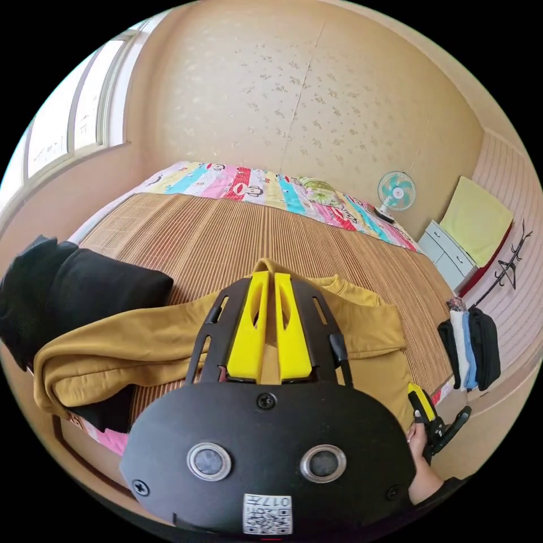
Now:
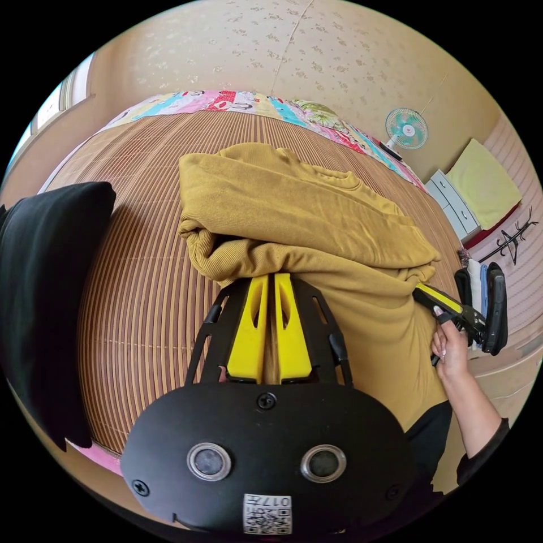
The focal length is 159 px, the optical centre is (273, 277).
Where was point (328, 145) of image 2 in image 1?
[321, 231]
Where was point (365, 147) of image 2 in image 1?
[357, 221]
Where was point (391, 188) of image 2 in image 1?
[374, 264]
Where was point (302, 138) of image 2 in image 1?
[300, 230]
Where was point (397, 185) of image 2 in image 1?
[382, 258]
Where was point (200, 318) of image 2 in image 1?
hidden
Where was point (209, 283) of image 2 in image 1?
hidden
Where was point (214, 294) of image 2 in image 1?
hidden
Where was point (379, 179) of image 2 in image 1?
[363, 258]
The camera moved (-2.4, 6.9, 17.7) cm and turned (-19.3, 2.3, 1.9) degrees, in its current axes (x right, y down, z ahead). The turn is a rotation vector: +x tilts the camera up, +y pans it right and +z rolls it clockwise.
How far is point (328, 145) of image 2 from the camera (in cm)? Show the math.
Same point in image 1: (321, 231)
Lens distortion: too large to triangulate
Depth ~ 54.9 cm
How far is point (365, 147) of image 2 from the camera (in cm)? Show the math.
Same point in image 1: (357, 221)
Lens distortion: too large to triangulate
Depth ~ 79.7 cm
